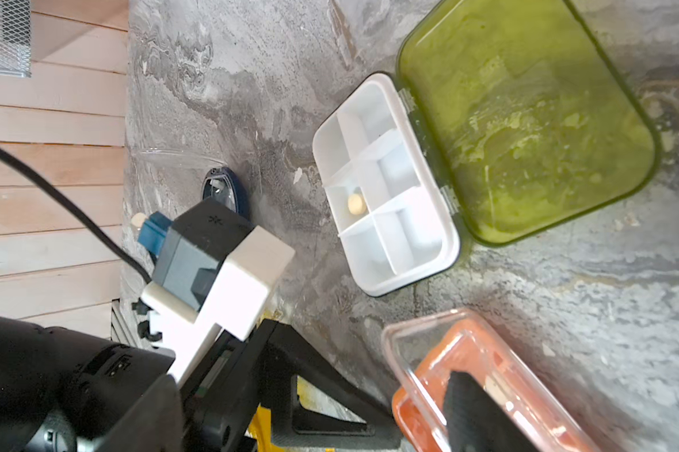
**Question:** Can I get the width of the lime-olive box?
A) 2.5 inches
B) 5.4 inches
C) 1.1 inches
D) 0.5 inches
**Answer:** B)

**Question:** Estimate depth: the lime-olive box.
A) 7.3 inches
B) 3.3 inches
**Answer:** A)

